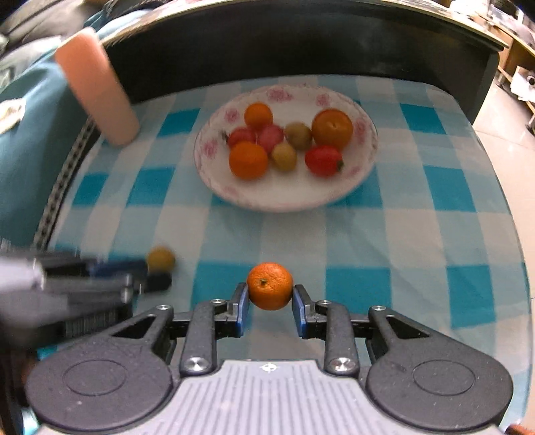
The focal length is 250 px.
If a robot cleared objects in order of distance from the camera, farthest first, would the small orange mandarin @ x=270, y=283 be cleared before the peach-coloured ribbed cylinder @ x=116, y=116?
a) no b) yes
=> a
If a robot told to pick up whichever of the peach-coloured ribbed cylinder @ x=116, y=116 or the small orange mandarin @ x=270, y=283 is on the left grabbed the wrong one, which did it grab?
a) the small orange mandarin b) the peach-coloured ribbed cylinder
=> a
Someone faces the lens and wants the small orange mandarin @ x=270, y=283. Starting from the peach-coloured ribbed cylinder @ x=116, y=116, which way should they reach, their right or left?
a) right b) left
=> b
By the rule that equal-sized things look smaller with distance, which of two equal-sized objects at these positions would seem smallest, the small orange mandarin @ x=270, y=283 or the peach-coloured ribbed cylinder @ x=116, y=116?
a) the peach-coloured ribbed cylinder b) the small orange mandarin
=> a
